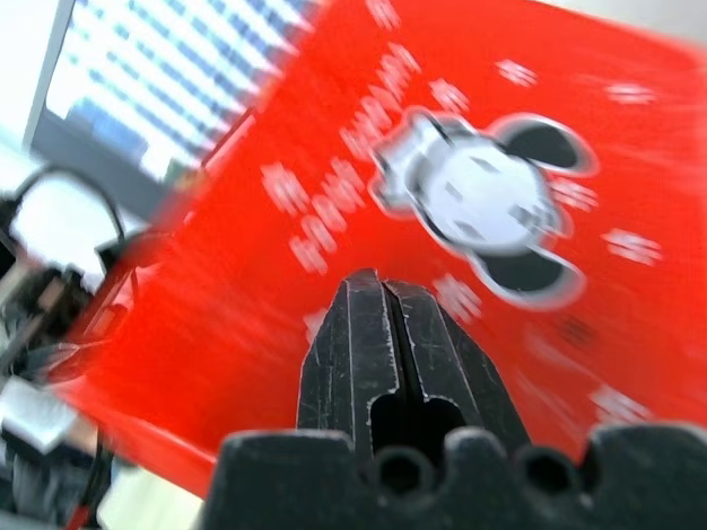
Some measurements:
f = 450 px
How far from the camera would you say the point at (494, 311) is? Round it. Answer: 12 centimetres.
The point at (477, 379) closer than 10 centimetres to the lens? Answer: Yes.
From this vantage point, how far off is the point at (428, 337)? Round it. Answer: 7 centimetres.
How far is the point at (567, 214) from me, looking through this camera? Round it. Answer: 14 centimetres.
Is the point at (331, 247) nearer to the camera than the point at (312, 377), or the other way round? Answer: The point at (312, 377).
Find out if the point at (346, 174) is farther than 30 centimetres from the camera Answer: No.
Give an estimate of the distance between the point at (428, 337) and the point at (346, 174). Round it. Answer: 8 centimetres.
